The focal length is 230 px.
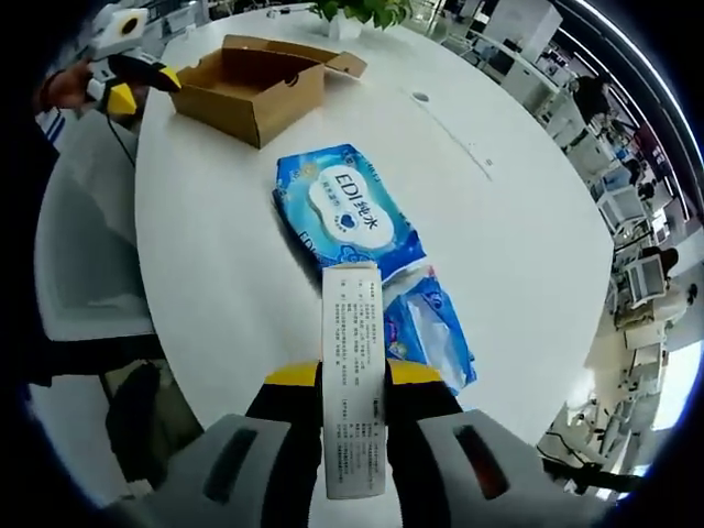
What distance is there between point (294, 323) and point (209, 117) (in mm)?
355

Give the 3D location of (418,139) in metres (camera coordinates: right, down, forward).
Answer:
(0.112, -0.208, 0.348)

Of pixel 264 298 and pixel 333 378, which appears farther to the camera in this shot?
pixel 264 298

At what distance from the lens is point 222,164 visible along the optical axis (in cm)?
27.8

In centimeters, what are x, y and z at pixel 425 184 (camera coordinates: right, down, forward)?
(10.5, -11.1, 31.4)

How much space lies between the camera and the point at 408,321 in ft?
0.63

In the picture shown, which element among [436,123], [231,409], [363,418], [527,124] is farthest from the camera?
[527,124]

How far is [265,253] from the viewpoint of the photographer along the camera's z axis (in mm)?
248

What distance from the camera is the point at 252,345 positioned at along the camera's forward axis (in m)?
0.21

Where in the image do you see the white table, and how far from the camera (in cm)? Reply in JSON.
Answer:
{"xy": [517, 242], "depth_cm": 31.1}

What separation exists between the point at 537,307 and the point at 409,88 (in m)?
0.52

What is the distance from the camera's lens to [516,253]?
304 millimetres

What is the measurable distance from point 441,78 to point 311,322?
699mm

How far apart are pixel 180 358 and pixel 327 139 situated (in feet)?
1.17

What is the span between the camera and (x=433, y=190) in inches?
12.29

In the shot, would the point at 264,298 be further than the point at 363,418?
Yes

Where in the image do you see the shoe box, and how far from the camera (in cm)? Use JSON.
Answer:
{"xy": [251, 83], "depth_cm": 34.8}

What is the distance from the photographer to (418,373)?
0.286ft

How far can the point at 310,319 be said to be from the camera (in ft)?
0.76

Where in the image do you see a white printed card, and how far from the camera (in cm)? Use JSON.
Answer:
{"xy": [353, 363], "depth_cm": 9.0}
